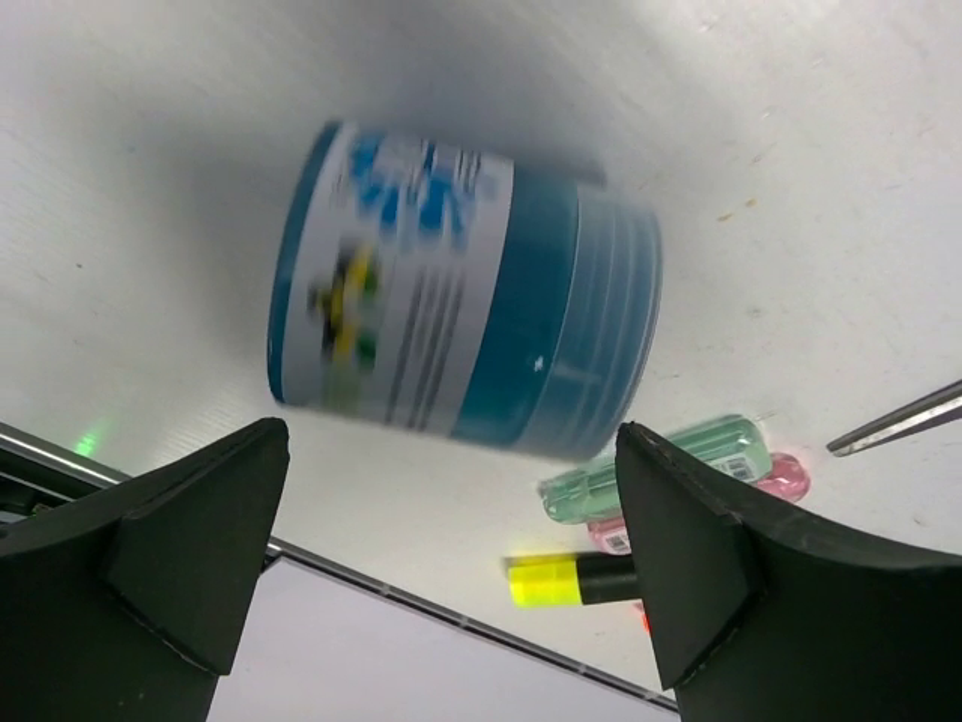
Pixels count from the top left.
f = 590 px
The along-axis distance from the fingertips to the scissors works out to 3 cm.
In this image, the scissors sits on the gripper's right.
